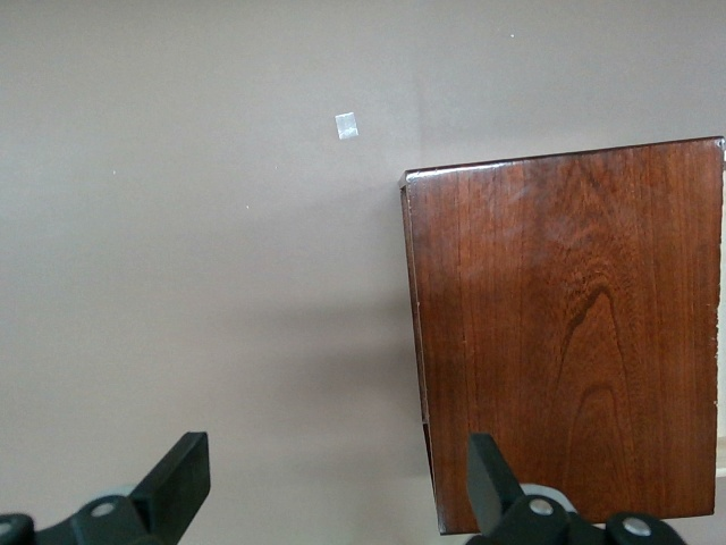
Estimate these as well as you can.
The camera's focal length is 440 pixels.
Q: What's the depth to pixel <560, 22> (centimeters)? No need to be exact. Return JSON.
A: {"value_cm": 52}
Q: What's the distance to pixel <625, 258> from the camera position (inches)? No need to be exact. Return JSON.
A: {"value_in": 14}
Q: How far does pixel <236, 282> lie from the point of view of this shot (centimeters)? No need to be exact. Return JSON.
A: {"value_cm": 59}
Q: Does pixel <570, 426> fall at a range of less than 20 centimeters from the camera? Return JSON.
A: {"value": false}
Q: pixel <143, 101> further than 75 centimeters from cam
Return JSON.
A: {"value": false}
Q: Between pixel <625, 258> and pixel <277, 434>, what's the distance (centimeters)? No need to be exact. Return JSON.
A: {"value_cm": 50}
